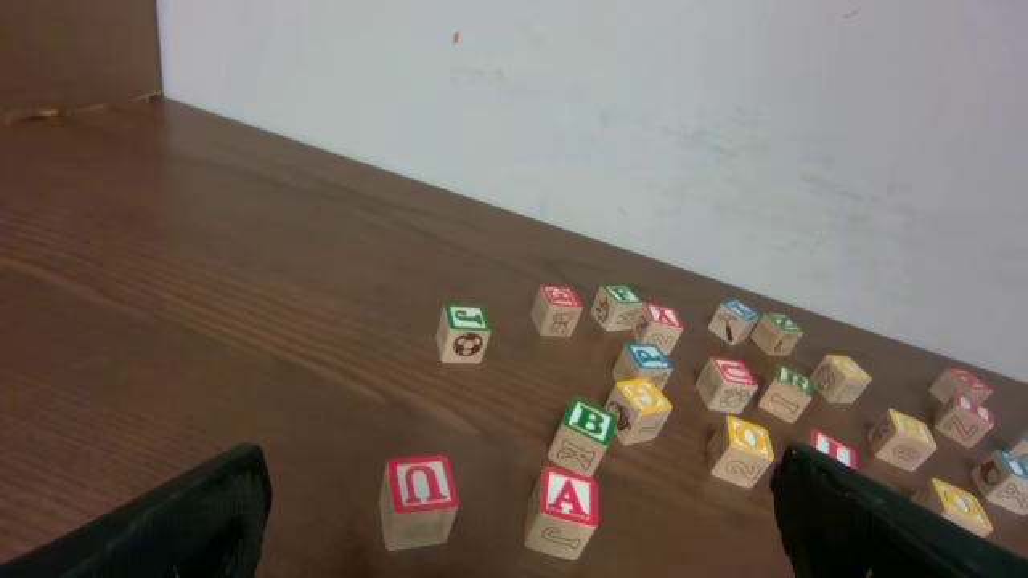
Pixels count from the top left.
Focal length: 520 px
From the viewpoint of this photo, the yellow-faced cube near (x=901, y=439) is 39.7 centimeters away.
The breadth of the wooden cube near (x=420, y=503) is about 3.7 centimeters.
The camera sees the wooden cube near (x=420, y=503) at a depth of 24.0 centimeters.
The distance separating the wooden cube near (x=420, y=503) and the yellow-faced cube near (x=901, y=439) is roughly 37.6 centimeters.
